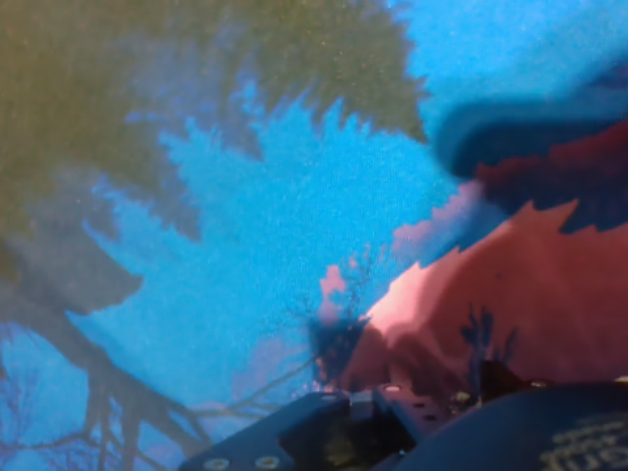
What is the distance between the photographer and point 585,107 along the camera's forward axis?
0.625ft

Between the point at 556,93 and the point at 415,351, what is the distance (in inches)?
4.13

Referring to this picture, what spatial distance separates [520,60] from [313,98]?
69mm

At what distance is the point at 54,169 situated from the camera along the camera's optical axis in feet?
0.730

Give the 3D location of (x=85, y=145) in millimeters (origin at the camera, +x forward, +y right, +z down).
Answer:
(218, -82, -32)

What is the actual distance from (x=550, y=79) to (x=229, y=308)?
0.461 ft

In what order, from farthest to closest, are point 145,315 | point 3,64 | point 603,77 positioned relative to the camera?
point 145,315, point 3,64, point 603,77

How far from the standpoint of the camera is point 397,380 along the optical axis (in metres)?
0.229

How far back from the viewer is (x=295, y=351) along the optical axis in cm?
23.1

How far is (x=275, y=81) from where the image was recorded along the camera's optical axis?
0.203 m

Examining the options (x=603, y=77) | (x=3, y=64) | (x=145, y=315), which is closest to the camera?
(x=603, y=77)

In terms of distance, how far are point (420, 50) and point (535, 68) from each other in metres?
0.038

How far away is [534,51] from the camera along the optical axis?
188mm

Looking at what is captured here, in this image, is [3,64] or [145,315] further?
[145,315]

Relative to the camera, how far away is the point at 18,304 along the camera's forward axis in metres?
0.241

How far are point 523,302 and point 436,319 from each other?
0.106ft

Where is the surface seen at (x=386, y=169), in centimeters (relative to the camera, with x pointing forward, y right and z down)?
(20.6, 2.5, -2.3)

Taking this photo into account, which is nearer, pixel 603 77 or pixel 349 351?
pixel 603 77

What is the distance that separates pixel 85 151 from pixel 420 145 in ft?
0.394

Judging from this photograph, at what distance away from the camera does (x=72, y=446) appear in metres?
0.259

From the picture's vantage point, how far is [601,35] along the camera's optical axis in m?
0.184

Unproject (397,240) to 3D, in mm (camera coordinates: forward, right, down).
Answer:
(213, 30, 2)
